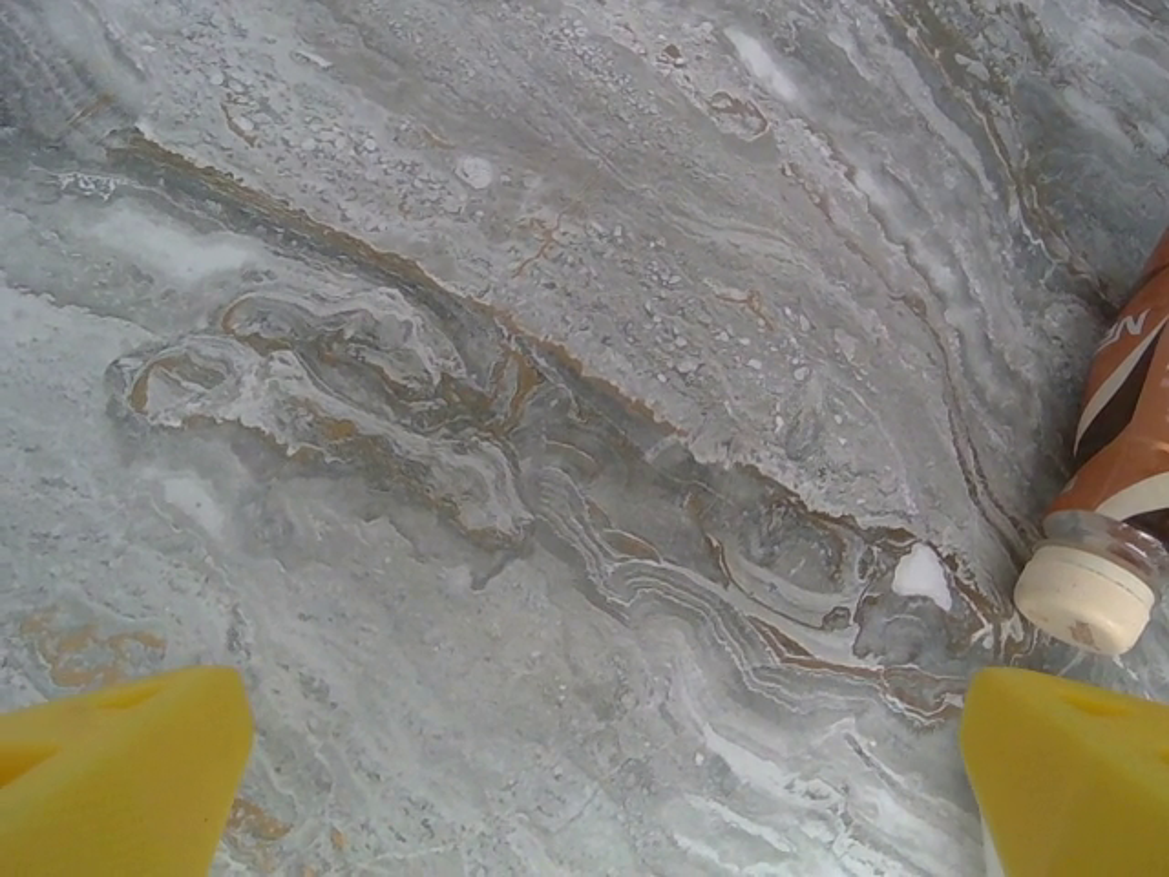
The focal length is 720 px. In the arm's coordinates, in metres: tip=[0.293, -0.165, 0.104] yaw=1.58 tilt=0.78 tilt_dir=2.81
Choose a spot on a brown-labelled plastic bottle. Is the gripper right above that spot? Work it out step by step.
Brown-labelled plastic bottle: pixel (1093, 580)
Going straight down, the gripper lands at: (487, 680)
Offset right in the image ≈ 0.164 m
Offset up in the image ≈ 0.025 m
Image right, in the arm's axes = (cos(yaw), sin(yaw)) = (cos(1.58), sin(1.58)) = (-0.009, 1.000)
Image up, in the arm's axes = (-sin(yaw), cos(yaw)) = (-1.000, -0.009)
Move = offset right · image right + offset up · image up = 0.164 · (-0.009, 1.000) + 0.025 · (-1.000, -0.009) = (-0.026, 0.164) m
New position = tip + move = (0.293, -0.165) + (-0.026, 0.164) = (0.267, -0.001) m
Length of the move = √((-0.026)² + 0.164²) = 0.166 m
Lined up (within 0.02 m)? 0.166 ≥ 0.02, so no
